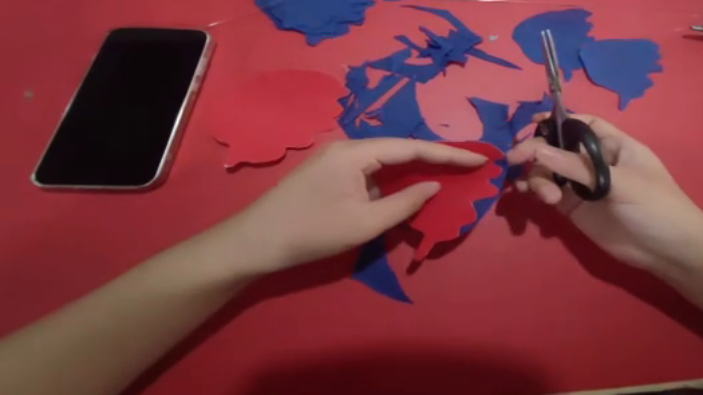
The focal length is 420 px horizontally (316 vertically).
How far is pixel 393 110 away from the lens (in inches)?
11.46

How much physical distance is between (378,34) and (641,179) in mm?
229

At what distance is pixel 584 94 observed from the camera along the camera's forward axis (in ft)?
0.891

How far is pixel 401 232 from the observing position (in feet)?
0.921

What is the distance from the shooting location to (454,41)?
0.287 meters

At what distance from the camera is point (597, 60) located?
10.67 inches

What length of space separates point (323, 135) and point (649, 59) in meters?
0.261

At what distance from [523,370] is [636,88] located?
249mm

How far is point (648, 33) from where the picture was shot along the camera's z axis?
266 millimetres

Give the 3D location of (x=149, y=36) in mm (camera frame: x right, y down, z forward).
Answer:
(-150, -157, 321)

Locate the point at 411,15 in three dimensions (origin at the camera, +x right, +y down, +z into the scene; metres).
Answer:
(0.042, -0.188, 0.301)

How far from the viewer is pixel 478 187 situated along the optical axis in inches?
8.90

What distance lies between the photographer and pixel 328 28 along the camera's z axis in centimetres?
30.8

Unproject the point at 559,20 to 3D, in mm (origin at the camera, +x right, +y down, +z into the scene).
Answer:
(159, -177, 272)

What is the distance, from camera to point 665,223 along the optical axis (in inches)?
7.32

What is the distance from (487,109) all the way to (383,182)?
0.109 metres
